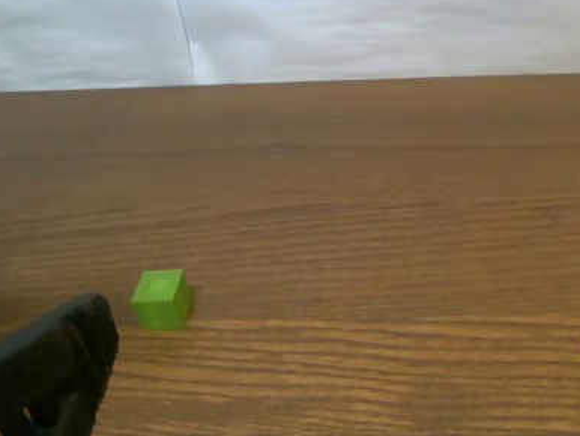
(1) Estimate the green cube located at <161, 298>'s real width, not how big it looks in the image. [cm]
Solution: 3.7 cm.
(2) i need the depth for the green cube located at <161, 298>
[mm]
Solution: 307 mm.
